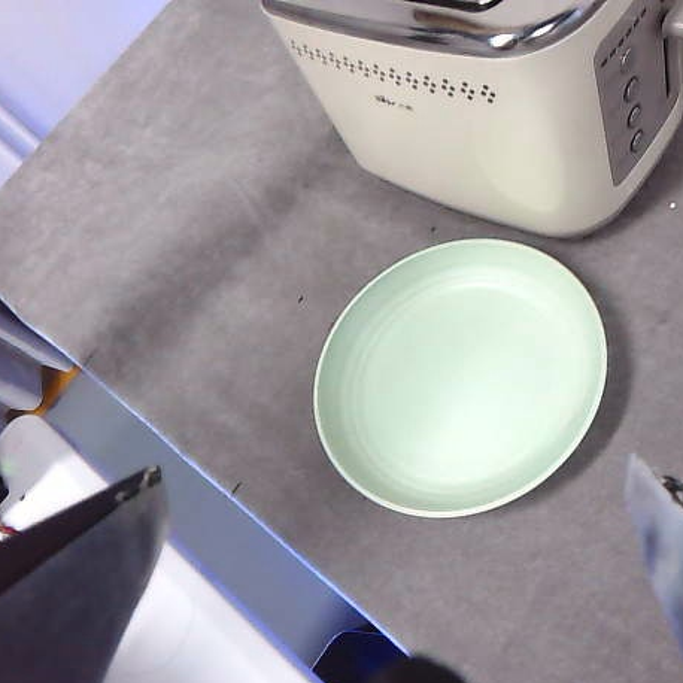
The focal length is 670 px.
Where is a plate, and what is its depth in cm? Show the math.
Pixel: (461, 373)
Endpoints: (352, 486), (568, 270)
Apparent size = √((568 - 352)² + (486 - 270)²) = 305 px
Real size ≈ 19.6 cm
Depth = focal length · real size / apparent size = 670 · 19.6 / 305 = 43.1 cm
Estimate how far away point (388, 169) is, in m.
0.520
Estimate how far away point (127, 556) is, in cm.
11.2
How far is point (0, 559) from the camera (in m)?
0.090
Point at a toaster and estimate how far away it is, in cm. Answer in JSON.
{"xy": [512, 103], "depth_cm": 36.1}
